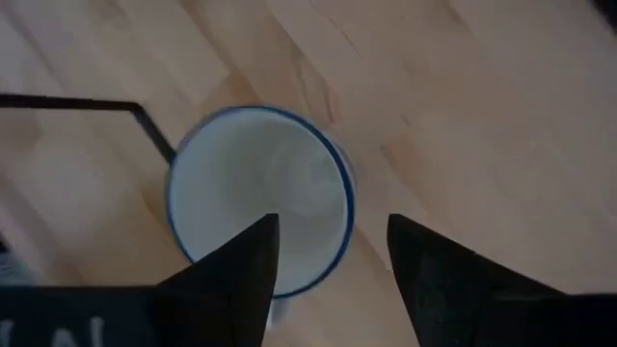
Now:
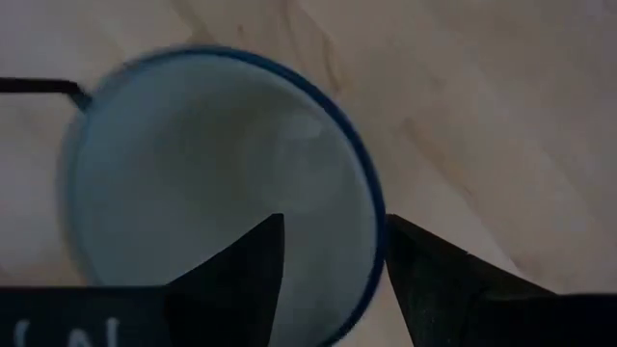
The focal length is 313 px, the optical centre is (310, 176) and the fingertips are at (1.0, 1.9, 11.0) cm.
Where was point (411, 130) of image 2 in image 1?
[388, 153]
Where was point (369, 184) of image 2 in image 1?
[347, 196]
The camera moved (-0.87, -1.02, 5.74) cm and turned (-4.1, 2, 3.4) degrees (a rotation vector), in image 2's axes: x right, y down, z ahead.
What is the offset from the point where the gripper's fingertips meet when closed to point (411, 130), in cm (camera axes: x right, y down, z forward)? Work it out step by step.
Same point in image 1: (388, 153)
Lens distortion: small
Without the rotation = (388, 153) rotated by (4.1, -2, -3.4) degrees = (375, 126)
Parallax in x = 375 - 411 = -36 px
Pixels from centre = 375 - 310 = 65 px
Depth = (focal length · move right - pixels from centre · move ahead) / parallax = (313 · (-0.87) - 65 · 5.74) / (-36) = (-272.31 - 373.1) / (-36) = -645.41 / (-36) = 17.9 cm
Right of the camera = (x - centre x) · depth / focal length = (411 - 310) · 17.9 / 313 = 5.8 cm
Down from the camera = (y - centre y) · depth / focal length = (130 - 176) · 17.9 / 313 = -2.6 cm
From the fingertips = (right, down, depth) - fingertips = (5.8, -2.6, 17.9) - (1.0, 1.9, 11.0) = (4.8, -4.5, 6.9) cm
Between the fingers? no
